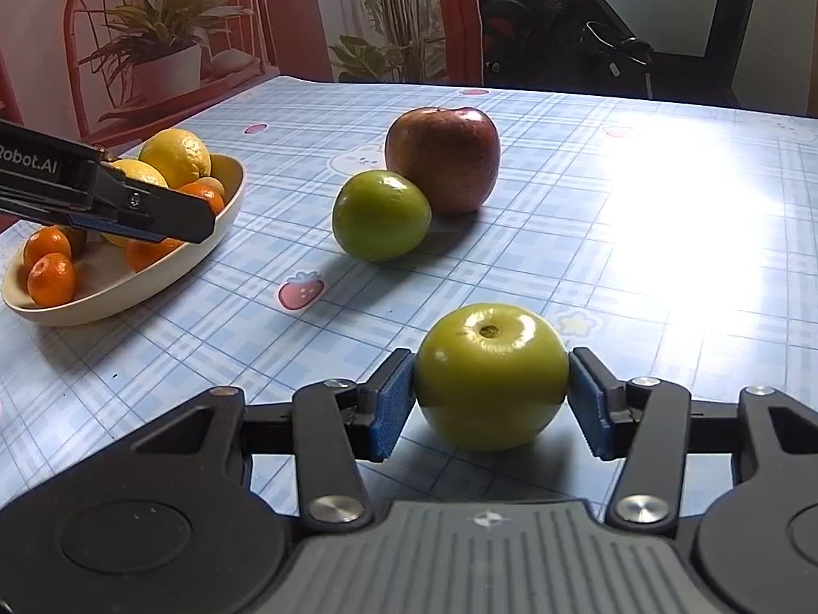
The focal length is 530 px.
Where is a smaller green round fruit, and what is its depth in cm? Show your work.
Position in the image: (381, 216)
Edges: (337, 196), (422, 239)
Size in the image = √((422 - 337)² + (239 - 196)²) = 95 px
Physical size ≈ 4.8 cm
Depth = focal length × physical size / size in the image = 530 × 4.8 / 95 = 26.8 cm
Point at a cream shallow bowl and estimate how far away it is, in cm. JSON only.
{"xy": [113, 304], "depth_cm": 22.6}
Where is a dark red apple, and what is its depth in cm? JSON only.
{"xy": [443, 159], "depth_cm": 26.7}
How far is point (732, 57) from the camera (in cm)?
83.5
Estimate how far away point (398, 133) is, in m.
0.277
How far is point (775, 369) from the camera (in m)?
0.172
